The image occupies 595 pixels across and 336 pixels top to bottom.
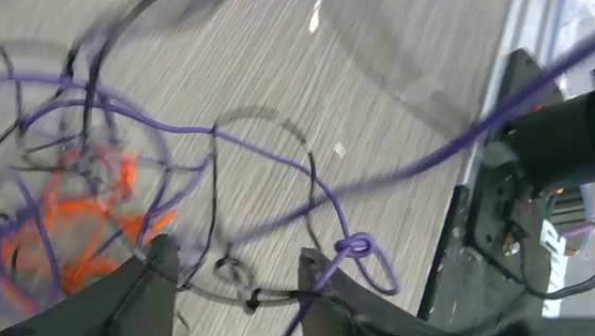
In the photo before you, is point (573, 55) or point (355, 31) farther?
point (573, 55)

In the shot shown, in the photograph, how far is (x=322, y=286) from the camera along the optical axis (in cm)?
10.6

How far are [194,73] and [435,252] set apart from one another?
19.3 cm

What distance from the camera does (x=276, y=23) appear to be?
286mm

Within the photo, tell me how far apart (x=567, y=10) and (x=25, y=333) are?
58.0 centimetres

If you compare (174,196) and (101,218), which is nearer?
(101,218)

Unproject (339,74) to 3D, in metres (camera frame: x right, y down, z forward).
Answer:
(0.026, -0.060, 0.306)

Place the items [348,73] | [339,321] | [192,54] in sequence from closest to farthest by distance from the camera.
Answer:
[339,321] < [192,54] < [348,73]

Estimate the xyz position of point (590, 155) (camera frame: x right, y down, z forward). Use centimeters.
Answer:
(19.4, -0.7, 33.2)

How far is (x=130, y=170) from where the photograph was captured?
21.0 cm

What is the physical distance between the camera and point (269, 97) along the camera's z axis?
26.8 cm

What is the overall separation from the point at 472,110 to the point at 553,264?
13.9 cm

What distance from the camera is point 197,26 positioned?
25.2cm

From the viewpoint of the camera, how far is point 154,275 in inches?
4.35

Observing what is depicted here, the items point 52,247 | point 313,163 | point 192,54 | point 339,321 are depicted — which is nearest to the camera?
point 339,321

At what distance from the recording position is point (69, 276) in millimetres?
182

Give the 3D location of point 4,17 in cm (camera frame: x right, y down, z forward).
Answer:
(-12.9, -6.7, 19.5)

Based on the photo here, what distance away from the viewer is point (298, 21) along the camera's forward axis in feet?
0.972

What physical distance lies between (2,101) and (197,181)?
0.306ft

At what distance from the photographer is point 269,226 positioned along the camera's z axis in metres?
0.246

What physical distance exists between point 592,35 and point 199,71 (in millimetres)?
473

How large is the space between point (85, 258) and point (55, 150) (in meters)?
0.049

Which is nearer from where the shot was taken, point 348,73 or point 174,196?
point 174,196
